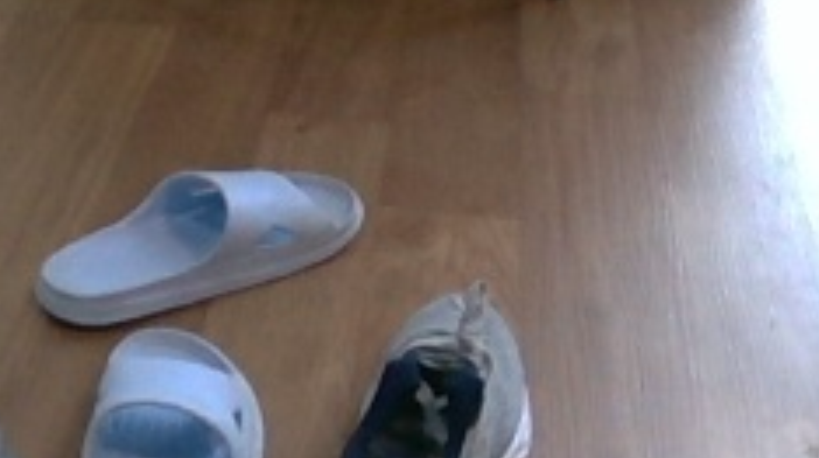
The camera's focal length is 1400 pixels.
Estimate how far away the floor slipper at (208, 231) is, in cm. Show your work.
Physical size ~ 24.0 cm
Opposite edges: (40, 280), (350, 191)
Size in pixels = sqrt((350 - 40)**2 + (280 - 191)**2) = 323 px
Depth = focal length * physical size / size in pixels = 1400 * 24.0 / 323 = 104.0 cm
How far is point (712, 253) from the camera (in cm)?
101.6
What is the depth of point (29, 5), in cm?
138.4
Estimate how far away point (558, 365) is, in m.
0.91
